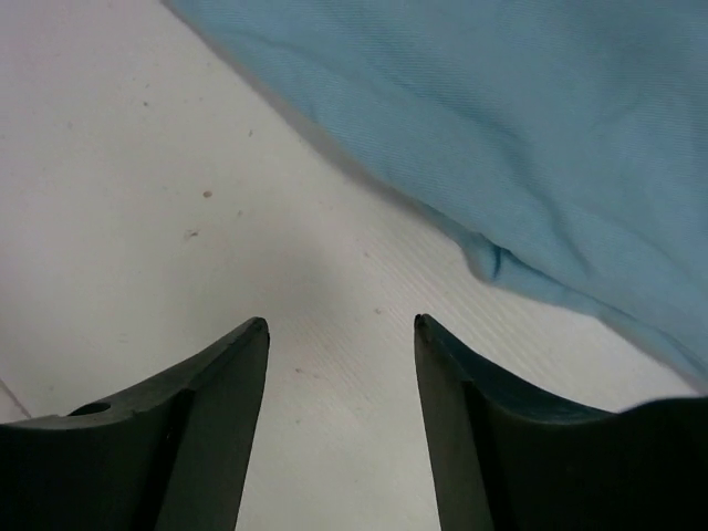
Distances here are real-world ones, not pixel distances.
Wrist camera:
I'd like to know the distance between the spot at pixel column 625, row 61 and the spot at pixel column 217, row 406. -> about 0.262 metres
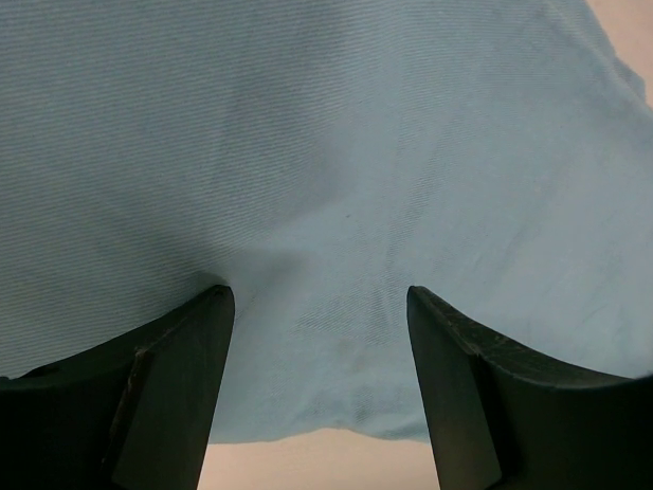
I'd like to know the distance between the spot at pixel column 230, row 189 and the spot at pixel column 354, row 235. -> about 0.068 metres
